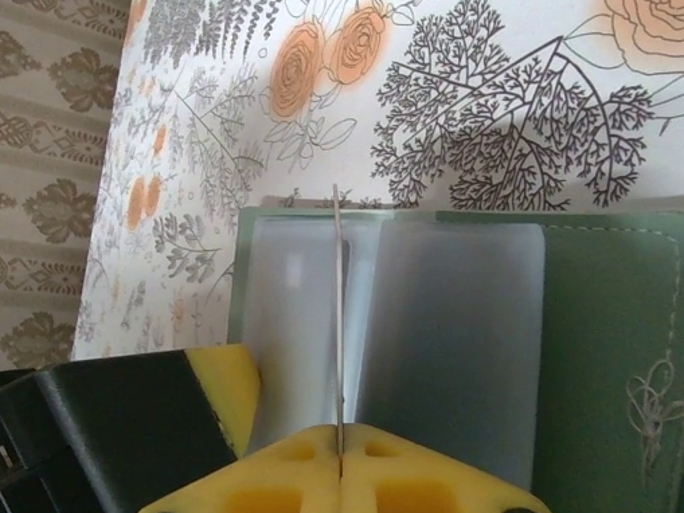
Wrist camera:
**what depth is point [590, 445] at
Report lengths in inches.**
The camera is 3.6 in from point [590, 445].

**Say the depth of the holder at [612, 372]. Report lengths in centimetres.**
I'd say 9.0 cm.

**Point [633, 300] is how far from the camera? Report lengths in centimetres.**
That's 8.8 cm.

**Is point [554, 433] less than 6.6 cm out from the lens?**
Nope.

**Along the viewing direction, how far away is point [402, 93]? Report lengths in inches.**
Depth: 6.0 in.

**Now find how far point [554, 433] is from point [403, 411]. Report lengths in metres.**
Close to 0.033 m.

